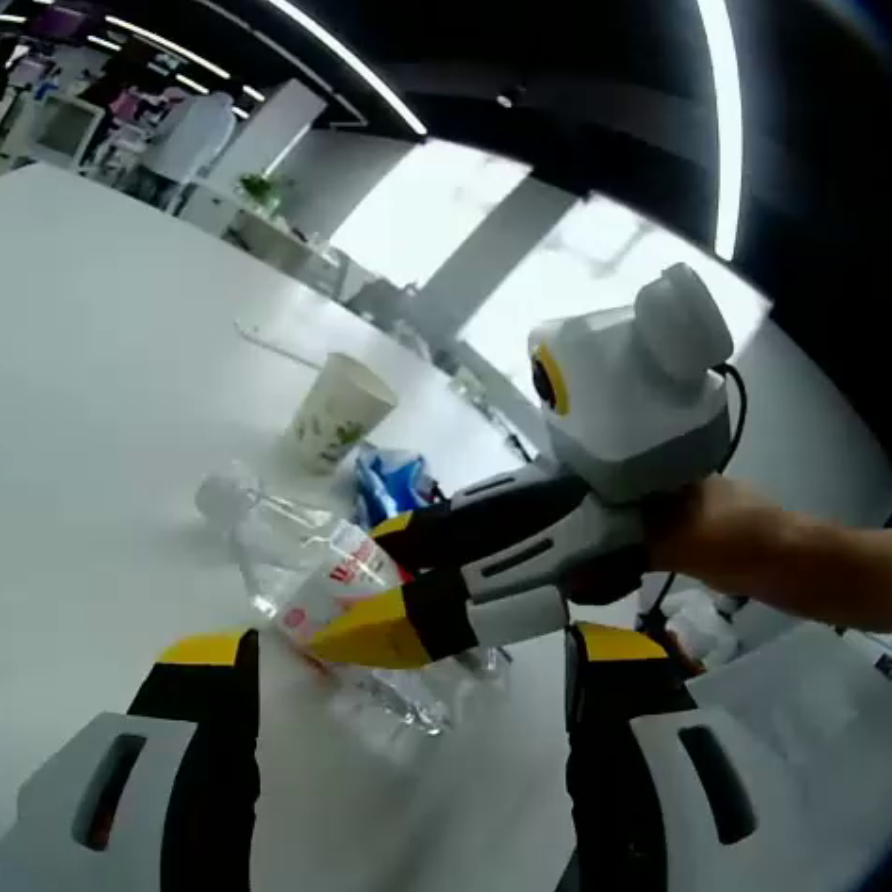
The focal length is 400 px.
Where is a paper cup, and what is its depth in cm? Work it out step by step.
Pixel: (342, 410)
Edges: (310, 390), (359, 440)
Size in the image = √((359 - 310)² + (440 - 390)²) = 70 px
True size ≈ 5.3 cm
Distance = focal length × true size / size in the image = 400 × 5.3 / 70 = 30.3 cm
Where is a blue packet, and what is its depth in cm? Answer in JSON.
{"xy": [389, 485], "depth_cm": 32.2}
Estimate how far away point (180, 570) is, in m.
0.159
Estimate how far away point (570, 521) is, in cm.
13.0
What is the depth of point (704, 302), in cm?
9.0
